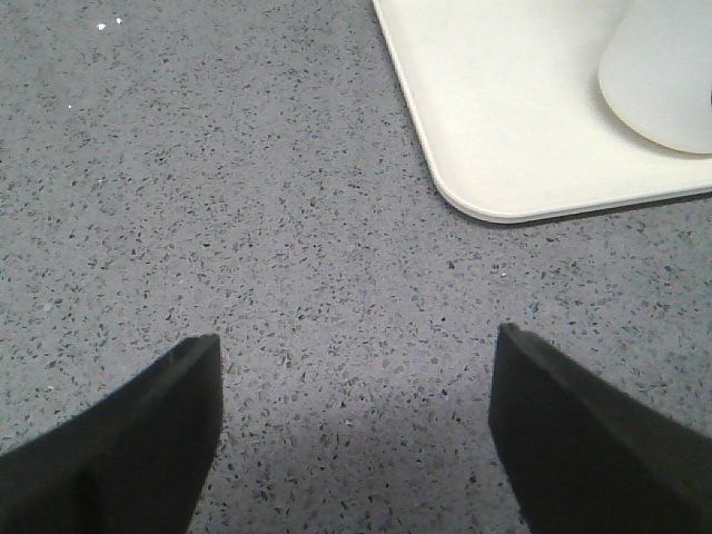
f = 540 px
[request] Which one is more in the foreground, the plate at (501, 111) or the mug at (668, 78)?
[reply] The mug
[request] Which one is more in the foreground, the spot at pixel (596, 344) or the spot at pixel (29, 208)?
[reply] The spot at pixel (596, 344)
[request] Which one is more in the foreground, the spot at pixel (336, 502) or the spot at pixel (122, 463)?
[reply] The spot at pixel (122, 463)
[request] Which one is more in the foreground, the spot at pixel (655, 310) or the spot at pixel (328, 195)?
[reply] The spot at pixel (655, 310)
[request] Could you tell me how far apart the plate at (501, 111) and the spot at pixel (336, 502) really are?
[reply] 21.9 centimeters
